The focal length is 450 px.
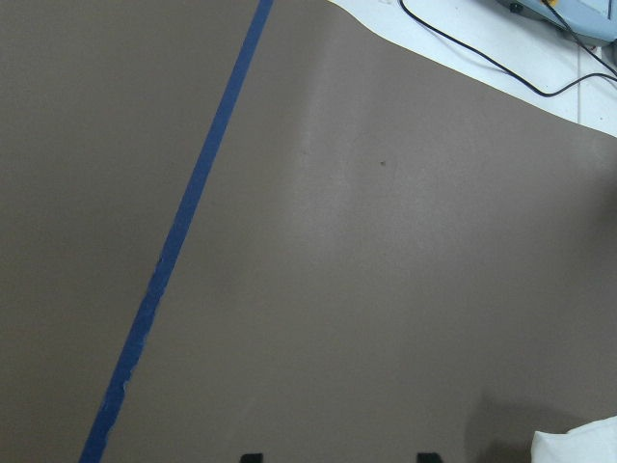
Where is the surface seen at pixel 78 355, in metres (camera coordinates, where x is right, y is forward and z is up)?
(-0.123, 0.240, -0.065)

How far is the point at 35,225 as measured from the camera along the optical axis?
0.254 meters

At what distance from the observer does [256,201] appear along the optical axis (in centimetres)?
29.8

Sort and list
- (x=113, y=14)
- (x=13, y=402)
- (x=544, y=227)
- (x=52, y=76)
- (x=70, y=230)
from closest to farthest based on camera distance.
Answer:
(x=13, y=402) < (x=70, y=230) < (x=52, y=76) < (x=113, y=14) < (x=544, y=227)

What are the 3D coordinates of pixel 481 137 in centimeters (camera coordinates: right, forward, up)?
(14.4, 37.5, 8.1)

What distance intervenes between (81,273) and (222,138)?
12.3 centimetres

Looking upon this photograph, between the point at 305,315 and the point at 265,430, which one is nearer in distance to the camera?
the point at 265,430

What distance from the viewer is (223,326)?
0.875 feet

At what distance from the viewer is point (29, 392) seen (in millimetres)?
228

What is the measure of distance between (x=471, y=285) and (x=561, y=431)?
11.6 cm

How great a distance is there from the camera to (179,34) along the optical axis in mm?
321

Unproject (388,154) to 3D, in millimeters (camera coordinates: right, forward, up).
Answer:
(61, 342, 60)

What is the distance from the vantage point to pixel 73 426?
22.9cm

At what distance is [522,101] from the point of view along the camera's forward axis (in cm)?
40.1

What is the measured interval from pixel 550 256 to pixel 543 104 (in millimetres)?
295

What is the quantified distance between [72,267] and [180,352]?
77 mm

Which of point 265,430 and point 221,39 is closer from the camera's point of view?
point 265,430

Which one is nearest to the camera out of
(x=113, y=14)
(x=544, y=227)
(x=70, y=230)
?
(x=70, y=230)

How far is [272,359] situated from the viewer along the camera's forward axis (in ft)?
0.882

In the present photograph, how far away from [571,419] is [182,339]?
274 mm

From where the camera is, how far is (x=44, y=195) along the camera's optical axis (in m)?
0.260

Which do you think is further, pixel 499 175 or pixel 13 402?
pixel 499 175

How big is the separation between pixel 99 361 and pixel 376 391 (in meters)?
0.163
